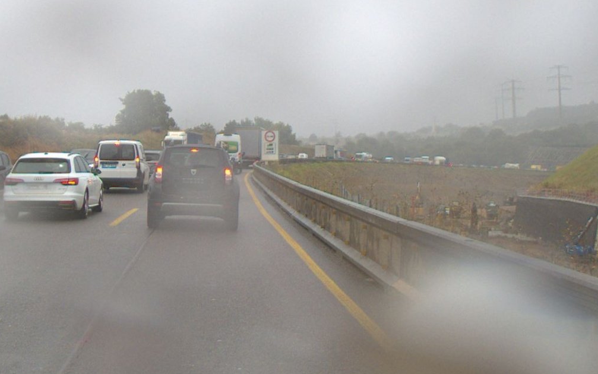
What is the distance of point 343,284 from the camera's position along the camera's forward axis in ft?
41.9

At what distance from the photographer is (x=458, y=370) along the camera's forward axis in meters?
8.04

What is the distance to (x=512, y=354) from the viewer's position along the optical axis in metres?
6.85

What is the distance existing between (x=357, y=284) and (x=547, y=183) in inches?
195

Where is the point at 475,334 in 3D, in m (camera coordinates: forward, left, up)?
(7.65, -1.36, -1.09)

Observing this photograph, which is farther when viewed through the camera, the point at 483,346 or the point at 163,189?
the point at 163,189

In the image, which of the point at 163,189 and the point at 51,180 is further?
the point at 51,180

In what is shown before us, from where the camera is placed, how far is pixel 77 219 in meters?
20.0

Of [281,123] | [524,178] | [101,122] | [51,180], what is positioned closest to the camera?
[524,178]

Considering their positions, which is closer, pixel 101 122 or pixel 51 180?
pixel 101 122

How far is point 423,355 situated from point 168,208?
11051 mm

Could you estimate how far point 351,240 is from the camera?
1440 cm

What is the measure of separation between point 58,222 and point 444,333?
12.9m

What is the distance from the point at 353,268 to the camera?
1391 centimetres

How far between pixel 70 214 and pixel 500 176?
13089 millimetres

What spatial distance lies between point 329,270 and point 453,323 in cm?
475

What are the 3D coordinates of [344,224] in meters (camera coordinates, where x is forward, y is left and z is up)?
(15.21, -0.70, -0.55)

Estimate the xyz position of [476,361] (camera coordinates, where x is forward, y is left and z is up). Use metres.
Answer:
(7.19, -1.28, -1.21)

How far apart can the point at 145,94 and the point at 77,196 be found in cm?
324

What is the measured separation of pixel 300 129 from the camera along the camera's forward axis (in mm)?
64435

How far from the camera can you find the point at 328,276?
39.8 feet

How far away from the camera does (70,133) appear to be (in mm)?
19734

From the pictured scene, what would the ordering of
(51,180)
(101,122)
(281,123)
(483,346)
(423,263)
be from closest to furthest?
(483,346)
(423,263)
(101,122)
(51,180)
(281,123)
